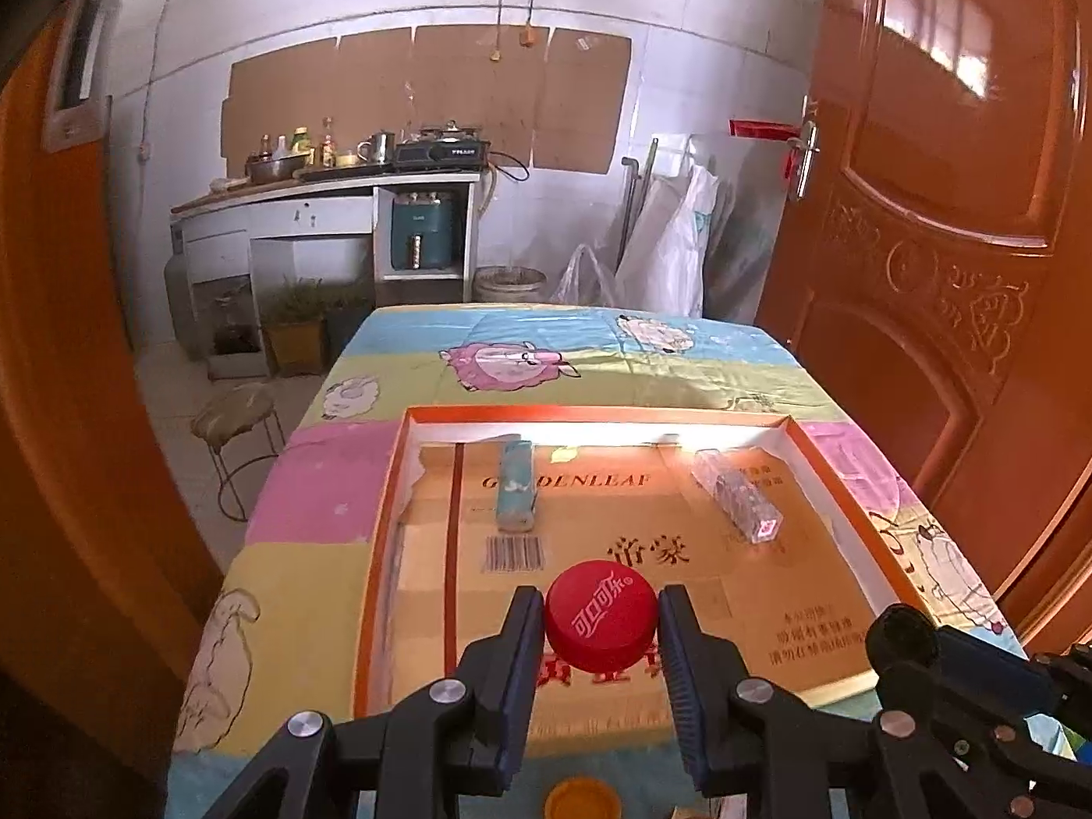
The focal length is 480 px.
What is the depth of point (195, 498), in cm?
101.9
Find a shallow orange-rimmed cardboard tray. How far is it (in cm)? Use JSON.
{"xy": [382, 555], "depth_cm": 22.5}
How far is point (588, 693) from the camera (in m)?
0.206
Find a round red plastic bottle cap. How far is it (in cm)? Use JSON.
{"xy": [602, 618], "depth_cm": 11.6}
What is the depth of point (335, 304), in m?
1.534
